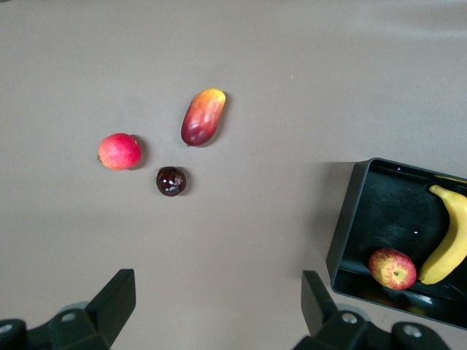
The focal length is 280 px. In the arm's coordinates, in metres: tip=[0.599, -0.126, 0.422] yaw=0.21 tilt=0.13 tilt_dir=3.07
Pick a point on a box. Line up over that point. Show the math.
Box: pixel (349, 219)
Spot straight below the gripper: (256, 196)
Offset right in the image ≈ 0.163 m
Offset up in the image ≈ -0.031 m
Image right, in the arm's axes = (cos(yaw), sin(yaw)) = (cos(0.21), sin(0.21)) = (0.978, 0.208)
Image up, in the arm's axes = (-sin(yaw), cos(yaw)) = (-0.208, 0.978)
Move = offset right * image right + offset up * image up = 0.163 * (0.978, 0.208) + (-0.031) * (-0.208, 0.978) = (0.166, 0.004) m
New position = tip + move = (0.599, -0.126) + (0.166, 0.004) = (0.765, -0.122) m
Length of the move = sqrt(0.166^2 + 0.004^2) = 0.166 m
Lined up before the move (within 0.02 m)? 0.166 >= 0.02, so no
